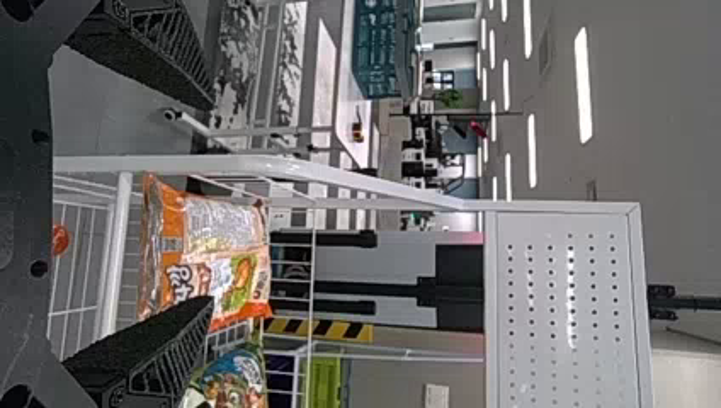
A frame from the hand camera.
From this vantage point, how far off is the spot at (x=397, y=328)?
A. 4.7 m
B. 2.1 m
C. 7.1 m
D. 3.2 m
B. 2.1 m
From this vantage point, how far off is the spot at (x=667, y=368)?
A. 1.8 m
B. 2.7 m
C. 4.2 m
A. 1.8 m
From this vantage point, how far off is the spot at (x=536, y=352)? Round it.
0.5 m
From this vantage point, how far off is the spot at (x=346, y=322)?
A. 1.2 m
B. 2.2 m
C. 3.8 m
B. 2.2 m
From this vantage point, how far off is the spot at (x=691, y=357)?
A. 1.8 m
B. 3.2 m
A. 1.8 m
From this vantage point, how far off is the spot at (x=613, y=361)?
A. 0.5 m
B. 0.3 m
A. 0.5 m
